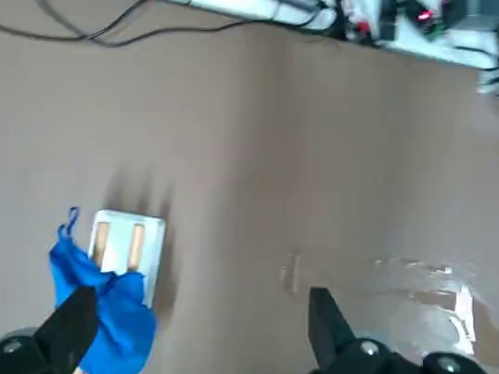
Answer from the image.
lateral correction for the rag seen at (107, 315)	Left
fingers to the rag seen at (107, 315) forward along the tool axis	23.2 centimetres
Up or down in image to aim the gripper at the rag seen at (107, 315)	Down
